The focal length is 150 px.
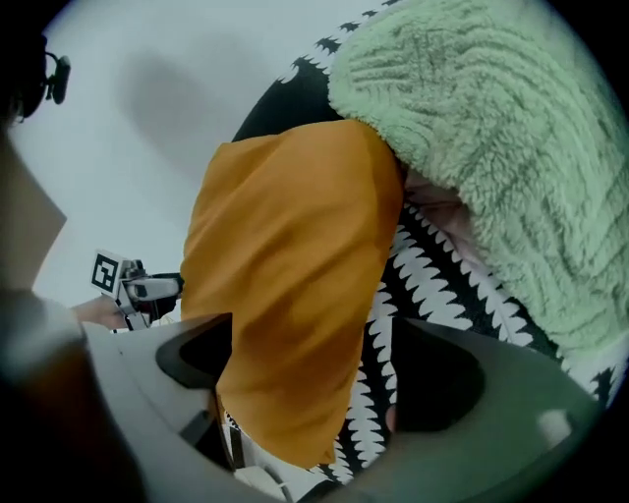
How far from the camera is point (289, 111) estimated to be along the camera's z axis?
0.217 meters

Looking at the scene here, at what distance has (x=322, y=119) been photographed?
222mm
